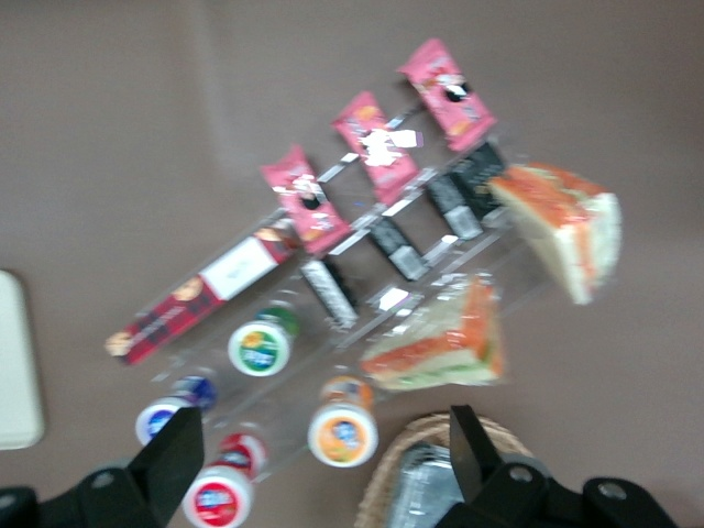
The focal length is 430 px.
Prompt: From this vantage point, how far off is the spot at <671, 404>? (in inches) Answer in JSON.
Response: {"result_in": 23.3}

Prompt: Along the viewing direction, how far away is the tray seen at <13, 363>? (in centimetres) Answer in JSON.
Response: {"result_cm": 60.9}

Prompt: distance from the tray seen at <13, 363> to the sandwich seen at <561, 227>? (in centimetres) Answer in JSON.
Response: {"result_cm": 73.4}

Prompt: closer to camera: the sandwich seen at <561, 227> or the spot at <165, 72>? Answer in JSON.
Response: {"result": "sandwich seen at <561, 227>"}

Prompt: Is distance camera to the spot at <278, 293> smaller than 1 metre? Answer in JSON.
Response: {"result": true}

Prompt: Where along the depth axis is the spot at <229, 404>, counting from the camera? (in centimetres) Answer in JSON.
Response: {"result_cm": 58.9}

